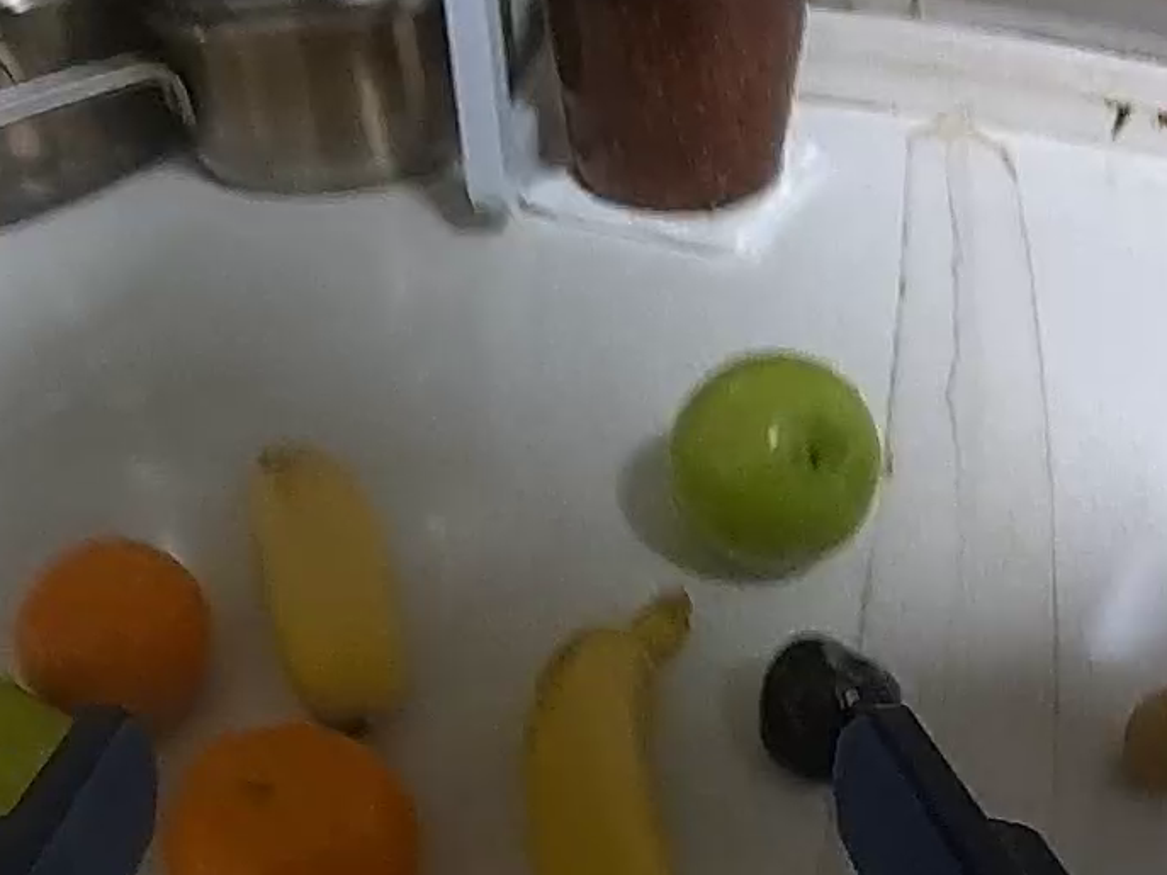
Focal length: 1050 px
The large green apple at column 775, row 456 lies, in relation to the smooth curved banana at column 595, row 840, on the right side of it in the image.
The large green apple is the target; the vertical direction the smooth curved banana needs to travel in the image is up.
